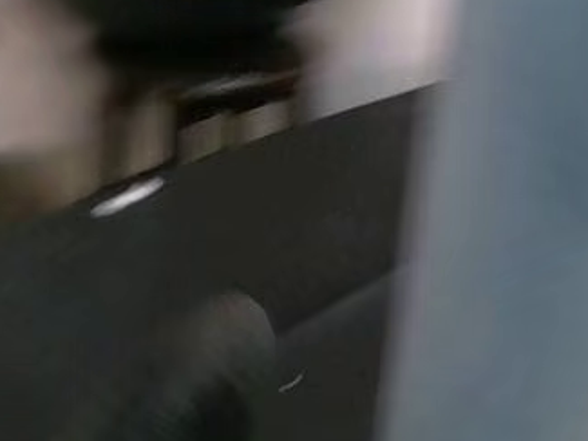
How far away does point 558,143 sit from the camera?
46 mm

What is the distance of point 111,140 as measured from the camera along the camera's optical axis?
878 millimetres

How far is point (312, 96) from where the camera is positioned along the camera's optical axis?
0.84 m

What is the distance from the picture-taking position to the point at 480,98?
50 mm

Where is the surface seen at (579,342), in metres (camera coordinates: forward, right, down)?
(0.047, 0.019, 0.008)

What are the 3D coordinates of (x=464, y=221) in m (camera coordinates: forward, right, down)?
(0.052, 0.012, 0.000)

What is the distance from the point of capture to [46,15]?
86.3 centimetres

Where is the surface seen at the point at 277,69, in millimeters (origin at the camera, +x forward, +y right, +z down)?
(825, -17, -171)

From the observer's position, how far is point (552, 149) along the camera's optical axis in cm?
4.6

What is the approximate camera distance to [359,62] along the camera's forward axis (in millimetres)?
833

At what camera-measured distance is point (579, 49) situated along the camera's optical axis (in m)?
0.04

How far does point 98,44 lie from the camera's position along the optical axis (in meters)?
0.85
